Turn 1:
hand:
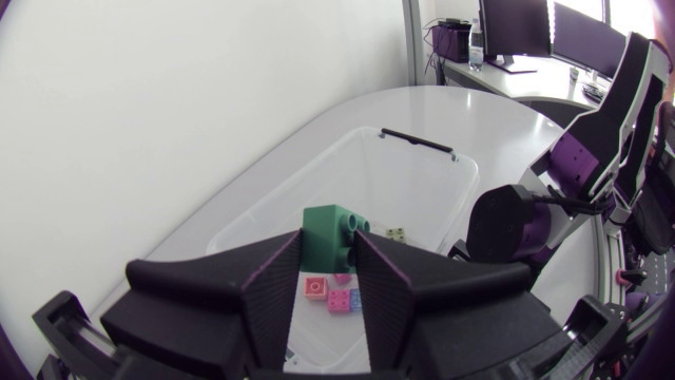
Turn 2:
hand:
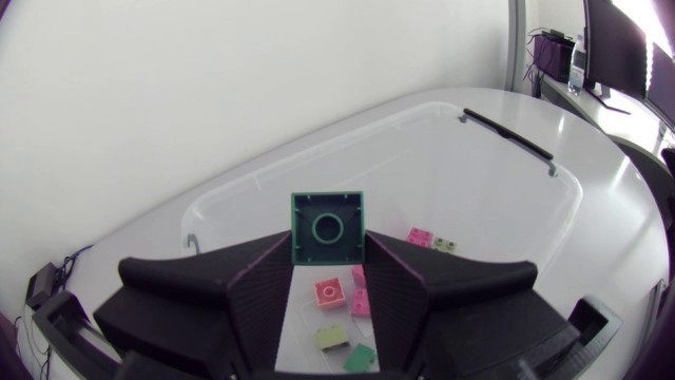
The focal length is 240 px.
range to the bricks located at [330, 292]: 25.3 cm.
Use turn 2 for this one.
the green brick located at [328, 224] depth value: 10.3 cm.
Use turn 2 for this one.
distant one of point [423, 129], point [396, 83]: Point [396, 83].
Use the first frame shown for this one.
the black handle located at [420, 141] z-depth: 29.0 cm.
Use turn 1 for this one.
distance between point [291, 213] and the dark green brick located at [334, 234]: 20.2 cm.
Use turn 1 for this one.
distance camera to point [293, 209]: 29.6 cm.
